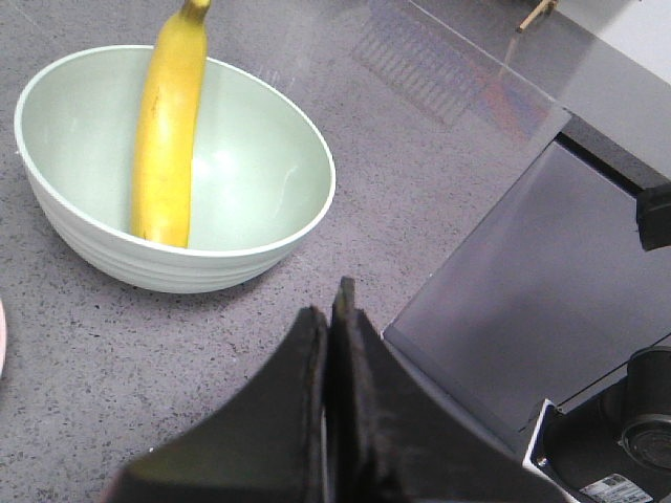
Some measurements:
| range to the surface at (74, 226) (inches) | 10.6 |
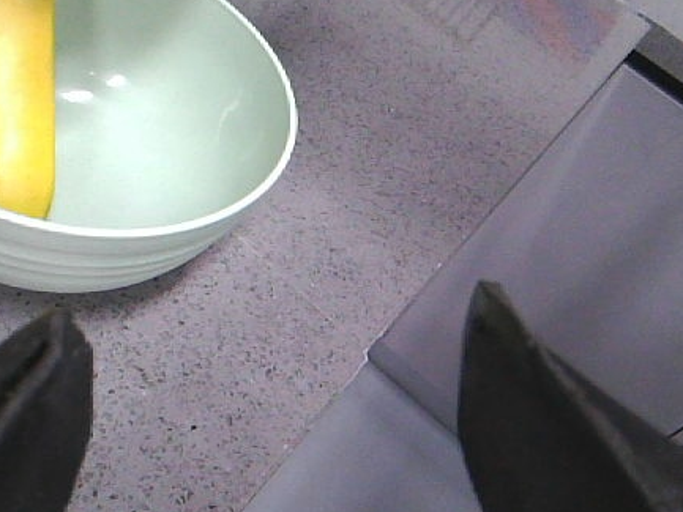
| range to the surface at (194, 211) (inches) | 14.9 |
